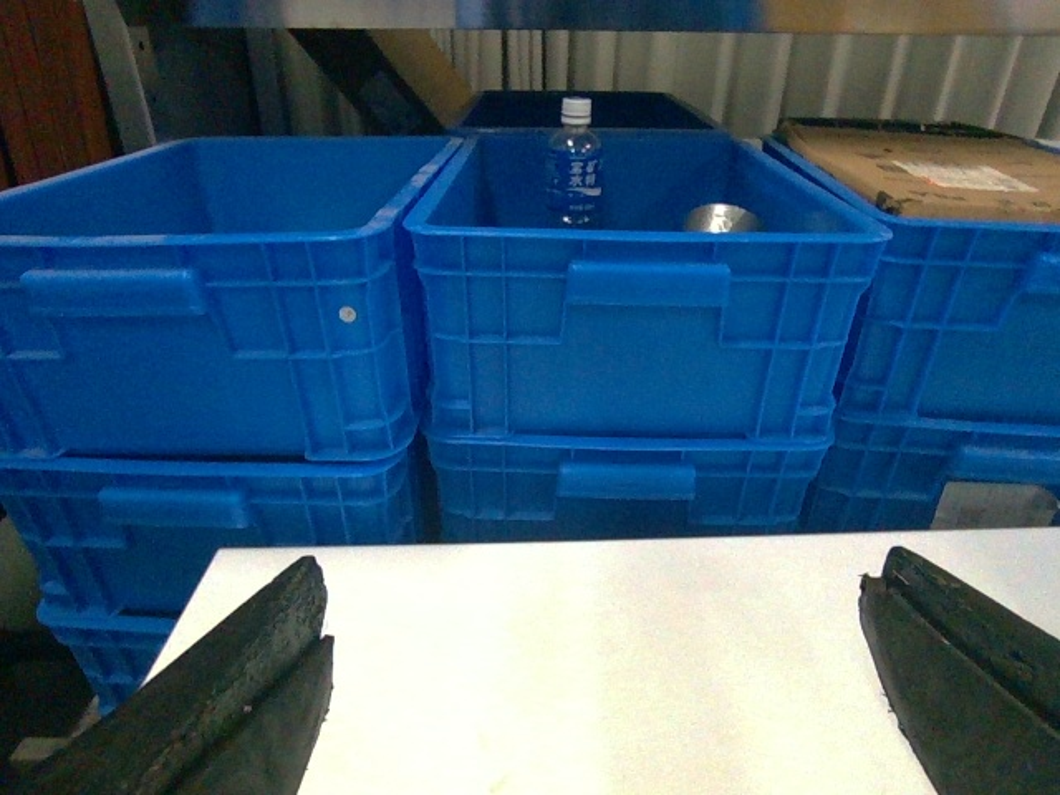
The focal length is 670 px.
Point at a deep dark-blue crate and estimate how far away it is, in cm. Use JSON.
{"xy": [517, 487], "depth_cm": 52.2}
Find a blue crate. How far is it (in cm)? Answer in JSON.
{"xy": [638, 327], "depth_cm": 45.1}
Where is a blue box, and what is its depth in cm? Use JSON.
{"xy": [120, 534], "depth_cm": 50.0}
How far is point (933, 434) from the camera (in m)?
0.53
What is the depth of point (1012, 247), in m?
0.45
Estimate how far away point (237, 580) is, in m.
0.44
